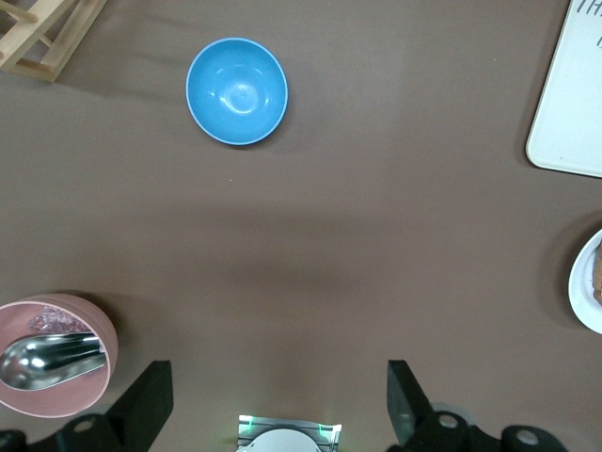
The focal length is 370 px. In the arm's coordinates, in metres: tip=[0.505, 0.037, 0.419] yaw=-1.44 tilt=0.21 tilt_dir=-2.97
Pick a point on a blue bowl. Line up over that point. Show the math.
Blue bowl: pixel (237, 89)
Spot straight below the gripper: (294, 190)
Error right in the image ≈ -0.075 m
Error up in the image ≈ 0.148 m
Image right, in the arm's axes = (cos(yaw), sin(yaw)) = (cos(-1.44), sin(-1.44)) = (0.130, -0.991)
Image up, in the arm's axes = (-sin(yaw), cos(yaw)) = (0.991, 0.130)
Move = error right × image right + error up × image up = -0.075 × (0.130, -0.991) + 0.148 × (0.991, 0.130) = (0.137, 0.094) m
New position = tip + move = (0.505, 0.037) + (0.137, 0.094) = (0.642, 0.131) m
Length of the move = √(0.137² + 0.094²) = 0.166 m
Lined up before the move (within 0.02 m)? 0.166 ≥ 0.02, so no
